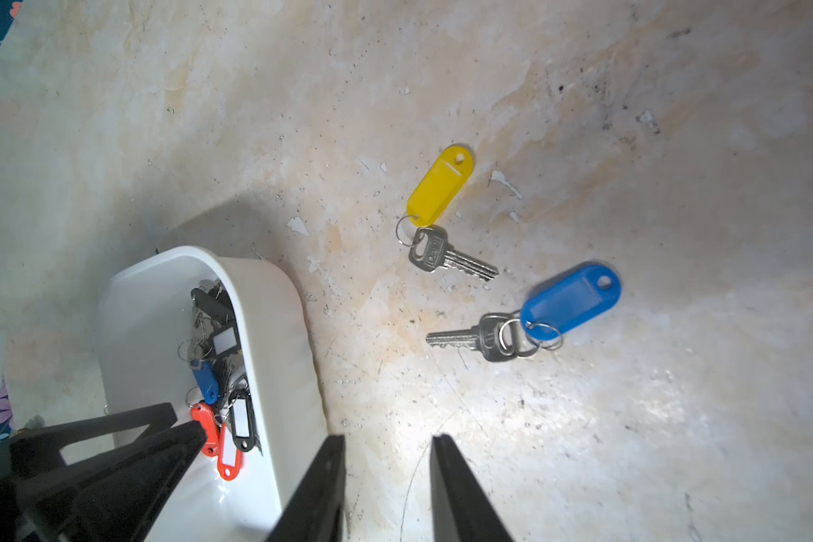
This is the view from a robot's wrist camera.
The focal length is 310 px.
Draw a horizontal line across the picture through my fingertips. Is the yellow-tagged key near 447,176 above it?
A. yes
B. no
A.
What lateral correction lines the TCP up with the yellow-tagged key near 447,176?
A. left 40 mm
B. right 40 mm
B.
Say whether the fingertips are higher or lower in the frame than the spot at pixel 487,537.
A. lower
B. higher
B.
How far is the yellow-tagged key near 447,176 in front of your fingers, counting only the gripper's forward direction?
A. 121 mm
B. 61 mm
A.
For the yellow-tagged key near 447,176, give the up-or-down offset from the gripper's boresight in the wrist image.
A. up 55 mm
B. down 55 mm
A.
